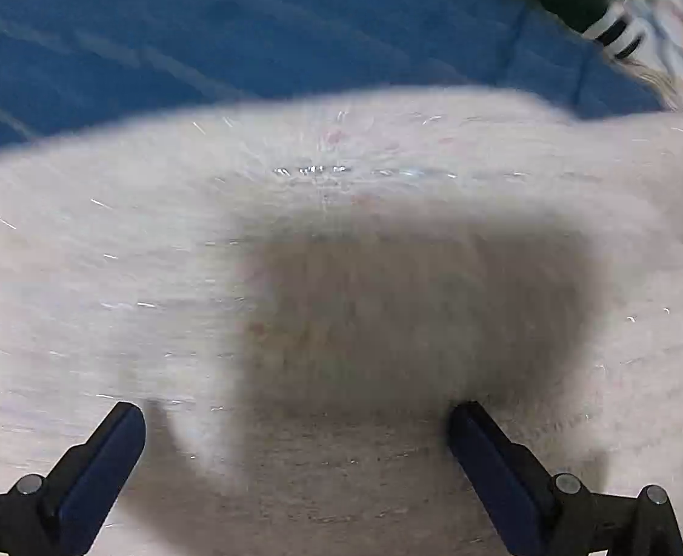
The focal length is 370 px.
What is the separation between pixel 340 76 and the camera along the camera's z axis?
5.10 inches

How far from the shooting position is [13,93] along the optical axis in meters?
0.123

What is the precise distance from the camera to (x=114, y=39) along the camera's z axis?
122mm

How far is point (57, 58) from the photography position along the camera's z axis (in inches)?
4.85
